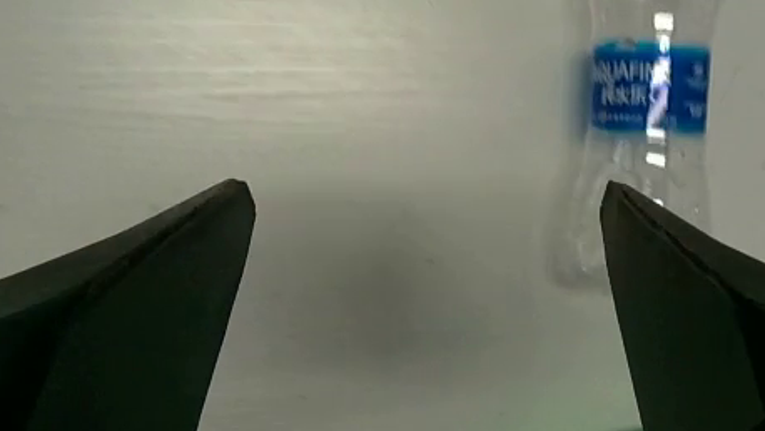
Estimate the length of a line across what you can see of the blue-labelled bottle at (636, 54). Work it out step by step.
True size ≈ 5.5 cm
Endpoints: (591, 52), (711, 58)
Apparent size = √((711 − 591)² + (58 − 52)²) = 120 px
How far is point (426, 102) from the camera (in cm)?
33.2
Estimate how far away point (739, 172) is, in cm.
37.1
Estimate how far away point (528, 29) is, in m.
0.343
